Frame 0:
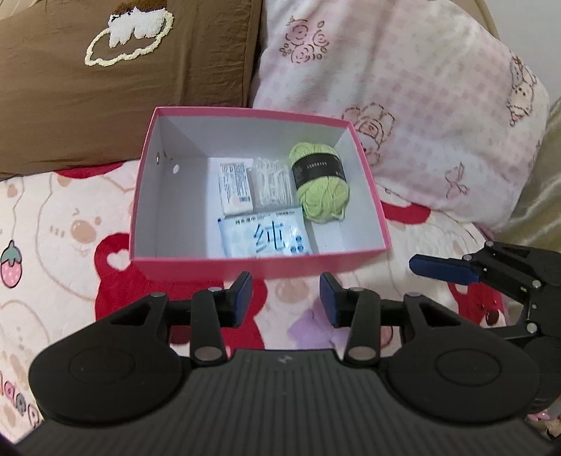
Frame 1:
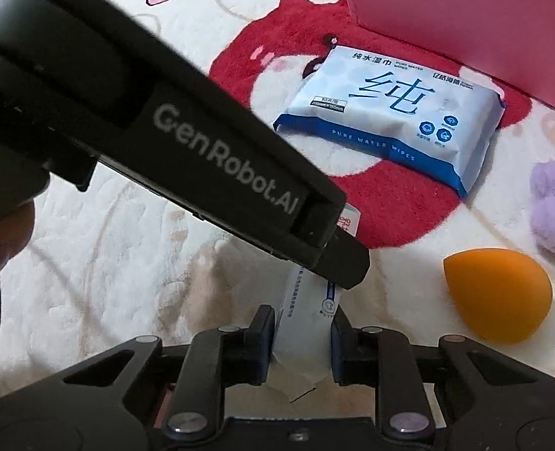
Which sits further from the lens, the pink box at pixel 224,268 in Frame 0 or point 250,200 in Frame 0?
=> point 250,200 in Frame 0
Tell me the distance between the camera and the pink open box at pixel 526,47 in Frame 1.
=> 6.7 inches
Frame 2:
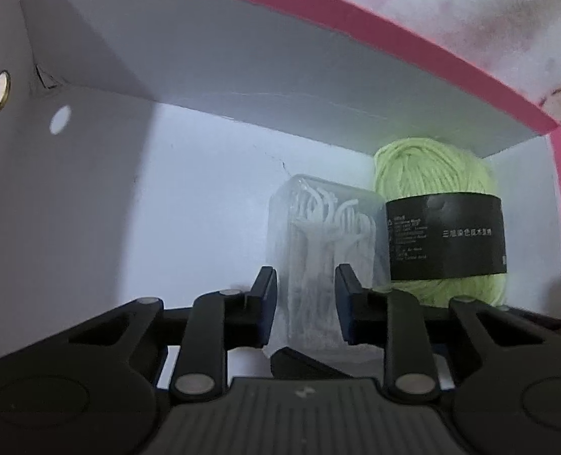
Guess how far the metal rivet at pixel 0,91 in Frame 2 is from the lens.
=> 4.9 inches
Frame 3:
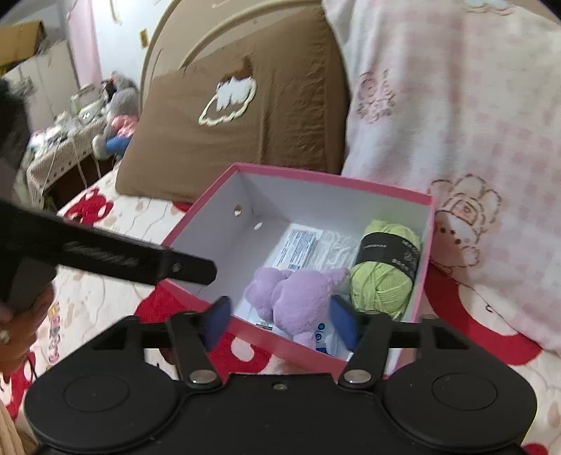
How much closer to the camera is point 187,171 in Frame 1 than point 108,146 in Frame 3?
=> 34.3 inches
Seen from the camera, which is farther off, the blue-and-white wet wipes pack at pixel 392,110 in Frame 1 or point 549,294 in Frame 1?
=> the blue-and-white wet wipes pack at pixel 392,110 in Frame 1
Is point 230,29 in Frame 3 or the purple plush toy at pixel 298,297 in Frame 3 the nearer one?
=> the purple plush toy at pixel 298,297 in Frame 3
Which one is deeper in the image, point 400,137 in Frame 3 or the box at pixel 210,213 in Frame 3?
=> the box at pixel 210,213 in Frame 3
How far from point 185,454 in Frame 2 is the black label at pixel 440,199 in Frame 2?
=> 6.4 inches
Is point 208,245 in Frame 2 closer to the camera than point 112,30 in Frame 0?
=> yes
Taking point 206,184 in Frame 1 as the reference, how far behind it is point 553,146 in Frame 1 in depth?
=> 4.3 inches
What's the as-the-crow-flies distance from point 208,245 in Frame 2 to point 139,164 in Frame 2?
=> 2.2 inches
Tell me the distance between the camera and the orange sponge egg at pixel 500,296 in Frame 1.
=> 5.2 inches
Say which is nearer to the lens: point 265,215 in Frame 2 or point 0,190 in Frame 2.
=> point 0,190 in Frame 2
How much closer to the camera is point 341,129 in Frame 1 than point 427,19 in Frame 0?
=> 2.0 inches
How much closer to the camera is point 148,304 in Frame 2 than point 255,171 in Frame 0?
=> 11.5 inches
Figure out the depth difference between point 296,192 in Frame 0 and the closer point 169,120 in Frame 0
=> 3.0 inches
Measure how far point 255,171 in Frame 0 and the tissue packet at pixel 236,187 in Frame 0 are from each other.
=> 1.6 inches
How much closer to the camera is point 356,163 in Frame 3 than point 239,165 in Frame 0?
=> 2.3 inches
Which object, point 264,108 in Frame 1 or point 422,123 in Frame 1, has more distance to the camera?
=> point 264,108 in Frame 1
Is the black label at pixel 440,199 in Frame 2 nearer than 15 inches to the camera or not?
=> yes
